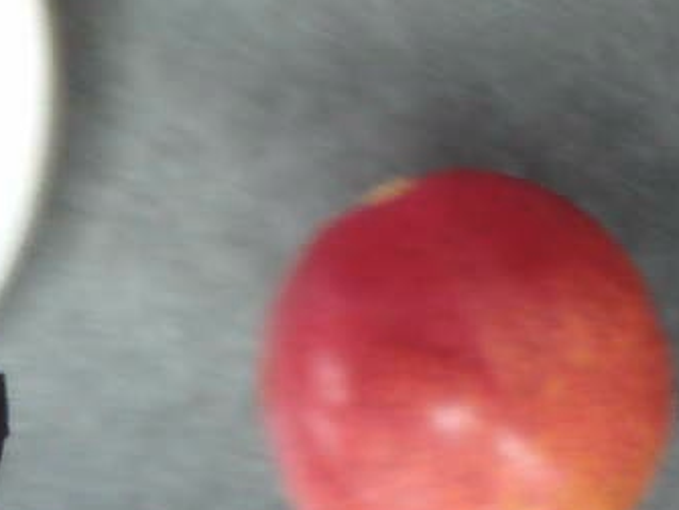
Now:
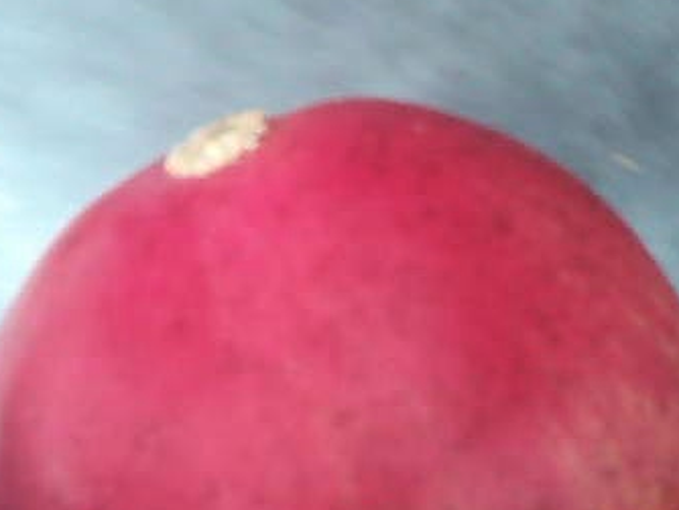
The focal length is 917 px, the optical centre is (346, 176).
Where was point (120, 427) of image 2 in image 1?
moved
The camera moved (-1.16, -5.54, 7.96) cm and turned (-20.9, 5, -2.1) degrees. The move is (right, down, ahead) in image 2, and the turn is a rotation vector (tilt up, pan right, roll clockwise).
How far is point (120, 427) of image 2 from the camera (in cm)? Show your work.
Match in image 1: it moved, so can't triangulate
Estimated depth: about 6.5 cm
